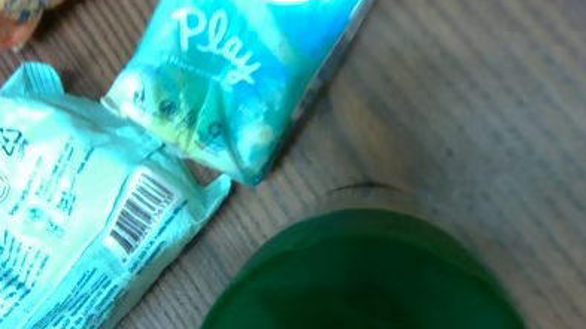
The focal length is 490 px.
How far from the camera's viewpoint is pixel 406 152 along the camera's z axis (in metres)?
0.161

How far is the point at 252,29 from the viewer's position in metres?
0.138

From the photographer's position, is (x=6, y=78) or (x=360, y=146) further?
(x=6, y=78)

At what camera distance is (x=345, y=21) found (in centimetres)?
14.1

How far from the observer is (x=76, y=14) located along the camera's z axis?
0.179 meters

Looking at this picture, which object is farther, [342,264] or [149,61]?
[149,61]

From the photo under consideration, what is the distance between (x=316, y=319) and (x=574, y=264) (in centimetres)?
11.6

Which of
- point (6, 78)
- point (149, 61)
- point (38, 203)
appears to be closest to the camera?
point (149, 61)

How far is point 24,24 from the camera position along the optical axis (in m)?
0.164

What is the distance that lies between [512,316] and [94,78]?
0.157m

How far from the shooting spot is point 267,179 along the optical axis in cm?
17.0

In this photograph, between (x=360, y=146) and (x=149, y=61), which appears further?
(x=360, y=146)

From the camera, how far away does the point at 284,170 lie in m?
0.169

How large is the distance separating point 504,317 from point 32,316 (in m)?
0.147

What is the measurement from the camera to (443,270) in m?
0.079

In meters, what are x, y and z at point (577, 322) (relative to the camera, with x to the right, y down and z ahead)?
(0.097, 0.053, 0.153)

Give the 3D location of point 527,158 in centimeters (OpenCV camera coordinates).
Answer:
(7.7, -0.2, 15.5)

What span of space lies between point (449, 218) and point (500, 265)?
2.4 centimetres

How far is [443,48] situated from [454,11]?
0.040 feet

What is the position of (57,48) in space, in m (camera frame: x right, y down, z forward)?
(-0.083, -0.041, 0.181)

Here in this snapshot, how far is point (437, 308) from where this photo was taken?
78 millimetres

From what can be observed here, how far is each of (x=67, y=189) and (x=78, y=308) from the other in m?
0.038

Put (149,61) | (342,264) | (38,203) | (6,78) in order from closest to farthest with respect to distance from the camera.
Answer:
1. (342,264)
2. (149,61)
3. (38,203)
4. (6,78)
